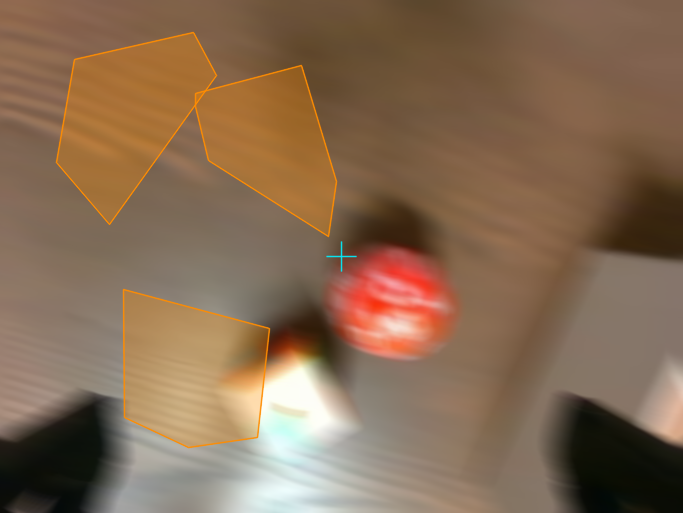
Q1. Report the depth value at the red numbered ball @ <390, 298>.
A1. About 24.4 centimetres.

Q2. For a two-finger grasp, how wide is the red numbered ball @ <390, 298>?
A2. About 6.0 centimetres.

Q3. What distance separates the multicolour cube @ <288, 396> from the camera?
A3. About 25.6 centimetres.

